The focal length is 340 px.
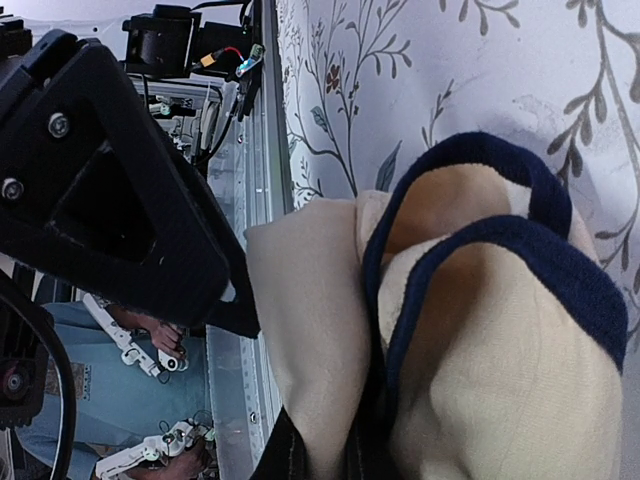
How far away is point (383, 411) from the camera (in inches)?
3.04

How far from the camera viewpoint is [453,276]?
0.068 meters

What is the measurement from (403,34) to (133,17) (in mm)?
323

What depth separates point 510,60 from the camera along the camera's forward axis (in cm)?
6.4

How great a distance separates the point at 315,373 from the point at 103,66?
92 millimetres

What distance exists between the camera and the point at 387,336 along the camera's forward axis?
7.5cm

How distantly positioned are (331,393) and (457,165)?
59 mm

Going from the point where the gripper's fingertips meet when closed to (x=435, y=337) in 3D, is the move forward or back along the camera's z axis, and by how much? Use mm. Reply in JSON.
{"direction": "back", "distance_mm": 22}

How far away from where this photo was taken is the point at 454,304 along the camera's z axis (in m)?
0.068

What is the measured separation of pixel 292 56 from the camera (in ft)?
0.728

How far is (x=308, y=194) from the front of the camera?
176 mm

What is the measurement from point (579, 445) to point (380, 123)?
4.35 inches

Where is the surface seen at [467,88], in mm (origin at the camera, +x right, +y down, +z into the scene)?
(38, -39, 78)

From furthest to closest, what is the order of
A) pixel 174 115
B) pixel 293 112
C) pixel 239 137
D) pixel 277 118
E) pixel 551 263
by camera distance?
pixel 174 115 > pixel 239 137 > pixel 277 118 > pixel 293 112 > pixel 551 263

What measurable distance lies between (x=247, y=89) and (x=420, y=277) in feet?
1.059

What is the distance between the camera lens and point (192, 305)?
6.6 cm

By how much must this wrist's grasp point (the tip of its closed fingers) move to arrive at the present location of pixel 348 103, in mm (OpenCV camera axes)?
(10, -110, 45)

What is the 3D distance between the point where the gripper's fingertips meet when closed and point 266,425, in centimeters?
16.3

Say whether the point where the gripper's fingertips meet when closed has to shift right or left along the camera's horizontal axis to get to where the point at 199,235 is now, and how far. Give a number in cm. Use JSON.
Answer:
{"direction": "left", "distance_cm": 2.7}

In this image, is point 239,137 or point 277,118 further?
point 239,137

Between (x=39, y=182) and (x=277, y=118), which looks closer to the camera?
(x=39, y=182)

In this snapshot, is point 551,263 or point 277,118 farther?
point 277,118

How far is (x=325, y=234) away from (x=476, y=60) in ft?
0.199

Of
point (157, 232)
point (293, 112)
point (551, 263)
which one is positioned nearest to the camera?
point (551, 263)

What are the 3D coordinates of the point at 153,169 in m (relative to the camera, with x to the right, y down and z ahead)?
(-0.037, -0.015, 0.069)

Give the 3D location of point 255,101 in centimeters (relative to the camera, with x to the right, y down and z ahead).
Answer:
(-6.8, -14.0, 32.8)

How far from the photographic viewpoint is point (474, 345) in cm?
6.3
